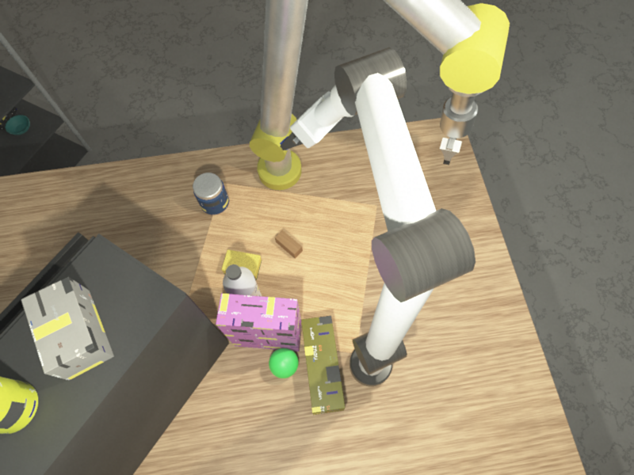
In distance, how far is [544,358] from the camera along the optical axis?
3.542ft

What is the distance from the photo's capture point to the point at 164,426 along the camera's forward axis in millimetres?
1007

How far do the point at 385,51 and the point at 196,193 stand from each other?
66.1 centimetres

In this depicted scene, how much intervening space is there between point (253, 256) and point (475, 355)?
579 millimetres

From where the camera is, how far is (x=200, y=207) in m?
1.227

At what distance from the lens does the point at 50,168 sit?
2190mm

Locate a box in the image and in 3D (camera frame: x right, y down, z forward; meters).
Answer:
(322, 365), at (0.013, 0.276, 1.009)

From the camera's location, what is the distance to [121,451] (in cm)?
86.9

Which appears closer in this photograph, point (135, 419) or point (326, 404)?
point (135, 419)

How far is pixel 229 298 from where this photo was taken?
0.928 meters

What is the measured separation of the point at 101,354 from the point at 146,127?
5.978 feet

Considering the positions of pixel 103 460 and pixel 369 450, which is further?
pixel 369 450

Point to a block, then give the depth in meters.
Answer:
(288, 244), 1.174 meters

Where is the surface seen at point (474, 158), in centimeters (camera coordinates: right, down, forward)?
(44.0, -22.0, 130.8)

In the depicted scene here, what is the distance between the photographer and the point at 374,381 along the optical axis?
3.375ft

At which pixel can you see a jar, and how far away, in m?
[211, 193], 1.162 m

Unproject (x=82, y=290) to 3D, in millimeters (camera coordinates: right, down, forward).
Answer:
(-370, 83, 739)

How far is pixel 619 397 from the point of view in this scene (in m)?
1.741

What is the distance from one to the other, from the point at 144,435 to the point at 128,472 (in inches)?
4.15
